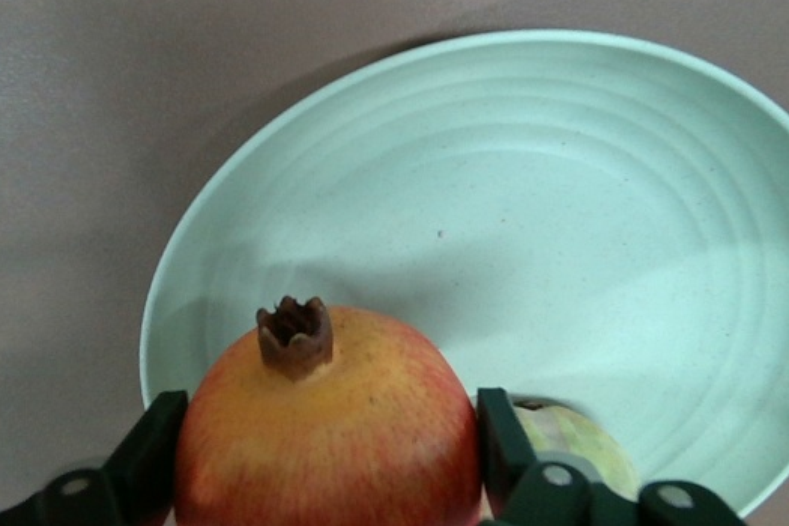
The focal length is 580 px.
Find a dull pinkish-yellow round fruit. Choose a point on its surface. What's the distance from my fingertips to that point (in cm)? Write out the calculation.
Where the fingertips would meet: pixel (333, 409), depth: about 16.4 cm
Dull pinkish-yellow round fruit: pixel (329, 439), depth: about 11.3 cm
Ahead = object depth - fingertip depth = 11.3 - 16.4 = -5.1 cm
Right of the fingertips: about 0.3 cm
Down from the fingertips: about -1.3 cm
Total distance = sqrt(ahead^2 + right^2 + down^2) = sqrt((-5.1)^2 + 0.3^2 + (-1.3)^2) = 5.3 cm
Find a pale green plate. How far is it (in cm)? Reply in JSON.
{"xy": [600, 218], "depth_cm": 18.7}
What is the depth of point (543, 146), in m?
0.18
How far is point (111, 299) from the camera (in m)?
0.20
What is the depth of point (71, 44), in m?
0.16
